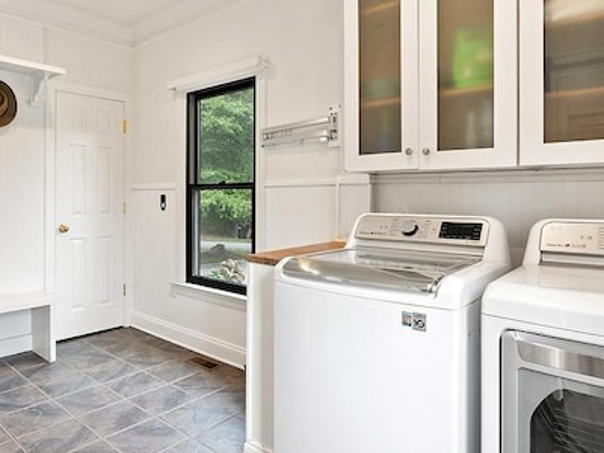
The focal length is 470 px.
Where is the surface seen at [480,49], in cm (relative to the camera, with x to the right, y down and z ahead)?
(67, -68, 188)

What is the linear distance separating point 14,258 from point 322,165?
2422 mm

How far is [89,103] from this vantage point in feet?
12.3

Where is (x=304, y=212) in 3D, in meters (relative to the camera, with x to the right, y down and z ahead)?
(0.00, -0.09, 2.85)

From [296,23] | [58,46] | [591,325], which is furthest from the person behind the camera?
[58,46]

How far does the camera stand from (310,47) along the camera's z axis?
9.17 feet

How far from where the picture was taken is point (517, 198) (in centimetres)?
209

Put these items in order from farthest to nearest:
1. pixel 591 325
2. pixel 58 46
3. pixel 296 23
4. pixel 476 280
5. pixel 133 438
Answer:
pixel 58 46 > pixel 296 23 > pixel 133 438 > pixel 476 280 > pixel 591 325

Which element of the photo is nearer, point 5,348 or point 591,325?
point 591,325

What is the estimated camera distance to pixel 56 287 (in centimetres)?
360

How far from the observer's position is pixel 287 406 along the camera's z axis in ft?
5.77

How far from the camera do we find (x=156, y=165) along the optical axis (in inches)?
151

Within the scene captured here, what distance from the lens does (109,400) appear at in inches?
106

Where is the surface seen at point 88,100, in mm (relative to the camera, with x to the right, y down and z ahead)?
(-1764, -1040, 3722)

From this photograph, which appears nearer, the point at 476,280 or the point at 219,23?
the point at 476,280

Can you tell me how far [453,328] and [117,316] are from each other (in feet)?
11.2

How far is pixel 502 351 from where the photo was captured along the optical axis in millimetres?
1331

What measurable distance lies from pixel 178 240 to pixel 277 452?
85.4 inches

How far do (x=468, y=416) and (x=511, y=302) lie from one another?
1.23 feet

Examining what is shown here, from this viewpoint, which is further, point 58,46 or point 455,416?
point 58,46

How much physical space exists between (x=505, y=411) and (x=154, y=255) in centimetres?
314

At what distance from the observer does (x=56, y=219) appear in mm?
3566

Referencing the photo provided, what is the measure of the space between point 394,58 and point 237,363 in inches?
87.5
